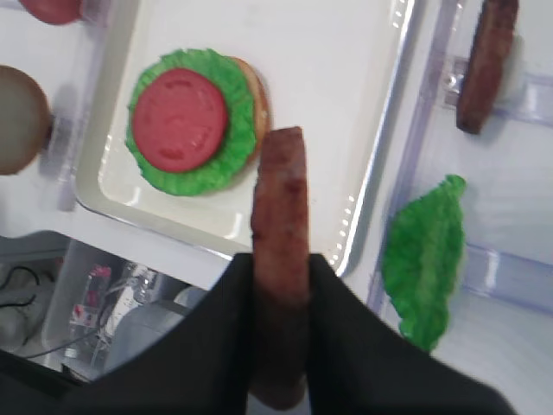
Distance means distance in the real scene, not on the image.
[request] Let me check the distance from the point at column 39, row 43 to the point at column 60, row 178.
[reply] 0.140 m.
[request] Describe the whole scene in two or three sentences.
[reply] A dark gripper holds a reddish-brown, patty-like item above a pale tray, where a red round slice and green lettuce sit on a tan bun-like base. To the right, a clear container holds another brown piece and a green leaf. More red and tan round items are at the left edge, with assorted clutter at the lower left.
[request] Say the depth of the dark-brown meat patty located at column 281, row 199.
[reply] 0.102 m.
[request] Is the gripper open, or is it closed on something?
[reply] Closed on a brown item
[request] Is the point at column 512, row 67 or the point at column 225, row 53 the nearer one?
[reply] The point at column 512, row 67.
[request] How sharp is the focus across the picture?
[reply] The picture is somewhat soft, with the dark gripper close to the camera noticeably blurred.
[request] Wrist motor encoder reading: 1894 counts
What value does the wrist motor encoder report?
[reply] 1894 counts
